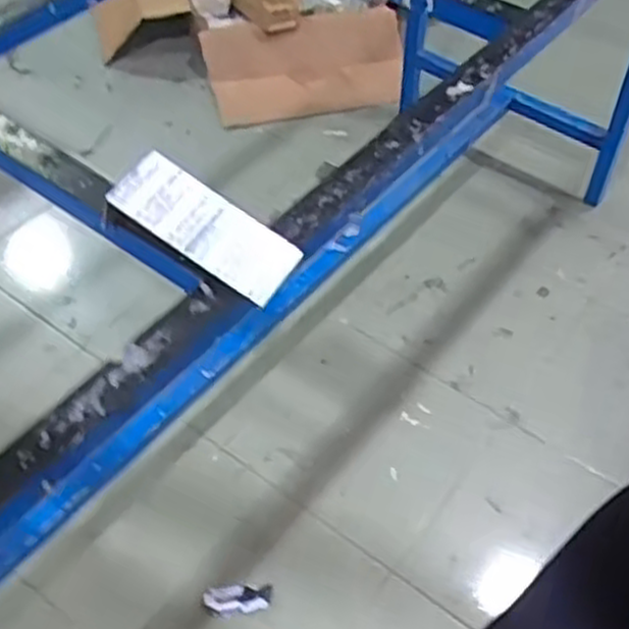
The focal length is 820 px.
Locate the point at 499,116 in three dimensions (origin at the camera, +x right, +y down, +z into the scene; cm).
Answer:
(46.2, -49.6, 202.0)

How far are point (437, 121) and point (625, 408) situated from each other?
0.980m

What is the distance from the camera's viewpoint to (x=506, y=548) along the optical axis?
149.3 centimetres

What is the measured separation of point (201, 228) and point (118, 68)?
1853mm

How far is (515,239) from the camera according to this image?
6.515 feet

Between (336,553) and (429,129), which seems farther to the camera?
(336,553)

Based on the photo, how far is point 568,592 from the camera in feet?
1.453

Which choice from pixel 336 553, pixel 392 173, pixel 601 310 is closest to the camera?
pixel 392 173

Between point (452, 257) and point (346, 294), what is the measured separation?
275 mm

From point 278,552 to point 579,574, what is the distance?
110.3 cm

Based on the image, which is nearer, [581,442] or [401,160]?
[401,160]

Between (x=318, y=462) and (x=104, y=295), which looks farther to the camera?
(x=104, y=295)

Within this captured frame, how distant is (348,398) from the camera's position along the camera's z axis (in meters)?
1.691

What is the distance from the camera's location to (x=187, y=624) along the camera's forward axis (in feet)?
4.670

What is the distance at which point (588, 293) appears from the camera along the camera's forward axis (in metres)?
1.878

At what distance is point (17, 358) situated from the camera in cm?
179.2

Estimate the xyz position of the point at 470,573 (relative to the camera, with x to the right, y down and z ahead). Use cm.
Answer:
(28.2, 46.7, 147.1)

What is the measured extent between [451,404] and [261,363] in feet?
1.331

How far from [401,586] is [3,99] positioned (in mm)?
1765

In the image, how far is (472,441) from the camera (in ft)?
5.358

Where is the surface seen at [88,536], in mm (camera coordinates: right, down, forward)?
(-415, 408, 1530)

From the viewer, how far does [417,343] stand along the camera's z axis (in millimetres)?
1772

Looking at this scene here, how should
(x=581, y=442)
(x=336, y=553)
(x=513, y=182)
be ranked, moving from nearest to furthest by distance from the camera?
1. (x=336, y=553)
2. (x=581, y=442)
3. (x=513, y=182)
